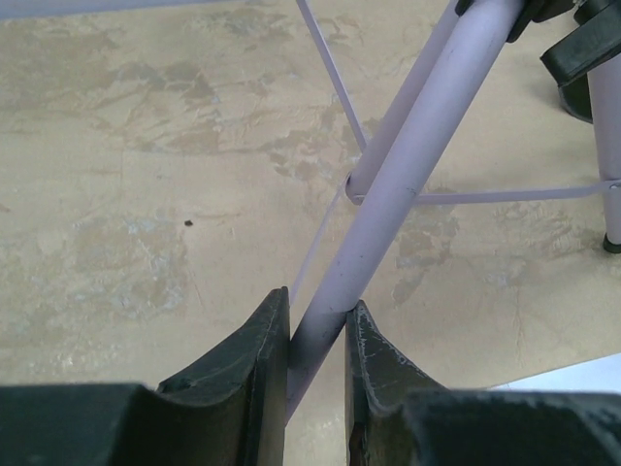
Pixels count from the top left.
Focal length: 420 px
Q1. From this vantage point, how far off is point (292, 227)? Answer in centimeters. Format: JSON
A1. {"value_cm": 32.3}

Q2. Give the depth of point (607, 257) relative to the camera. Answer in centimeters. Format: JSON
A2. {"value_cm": 34.2}

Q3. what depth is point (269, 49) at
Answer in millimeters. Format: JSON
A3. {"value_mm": 399}

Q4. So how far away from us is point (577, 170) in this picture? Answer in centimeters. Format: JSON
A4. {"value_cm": 38.0}

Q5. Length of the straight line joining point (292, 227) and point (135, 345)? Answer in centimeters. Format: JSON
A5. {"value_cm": 13.3}

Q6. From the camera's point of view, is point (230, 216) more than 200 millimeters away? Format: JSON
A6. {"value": true}

